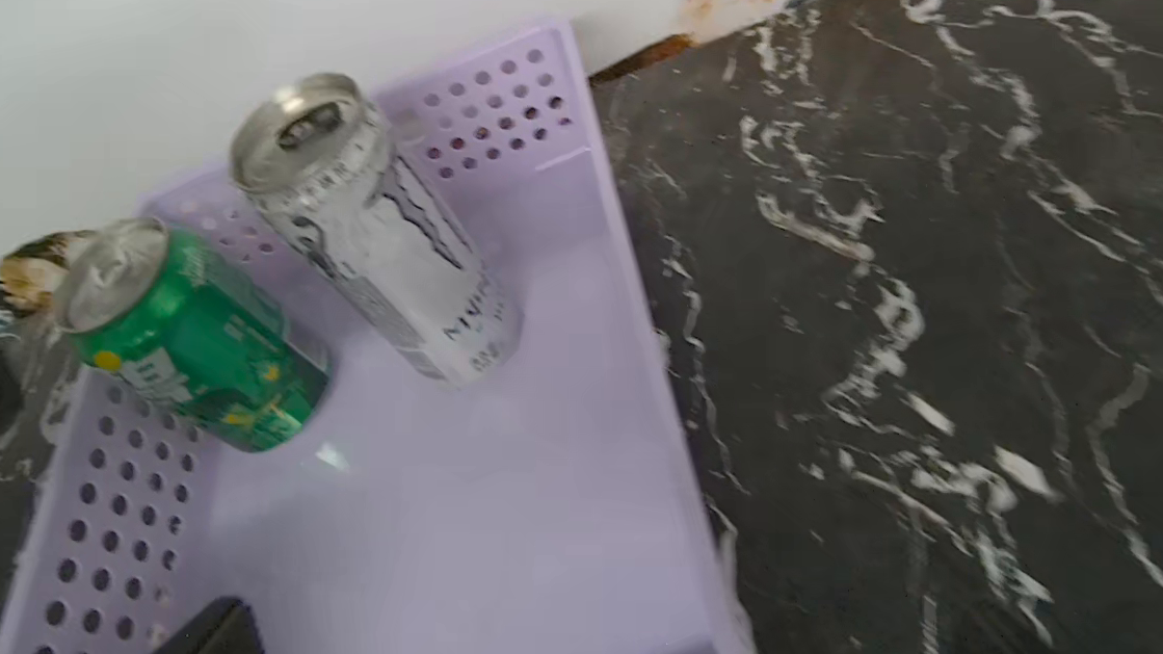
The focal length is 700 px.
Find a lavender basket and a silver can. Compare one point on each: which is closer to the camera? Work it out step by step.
Lavender basket: at (465, 552), depth ≈ 29.9 cm
Silver can: at (326, 176), depth ≈ 24.0 cm
Comparison: 24.0 < 29.9
Answer: silver can
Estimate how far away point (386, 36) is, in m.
0.43
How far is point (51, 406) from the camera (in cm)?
44.4
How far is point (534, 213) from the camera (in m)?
0.40
